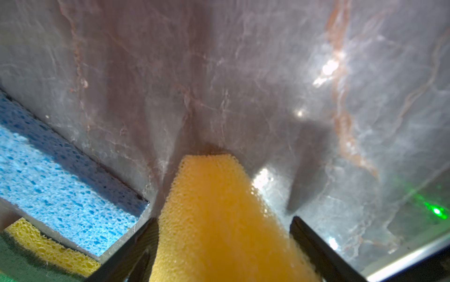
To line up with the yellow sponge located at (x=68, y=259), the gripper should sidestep left.
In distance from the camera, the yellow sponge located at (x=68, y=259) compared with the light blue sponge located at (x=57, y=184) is farther.
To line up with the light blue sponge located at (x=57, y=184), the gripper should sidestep left.
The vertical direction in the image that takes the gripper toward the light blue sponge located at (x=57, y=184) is up.
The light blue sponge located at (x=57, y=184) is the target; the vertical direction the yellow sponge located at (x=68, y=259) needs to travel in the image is up.
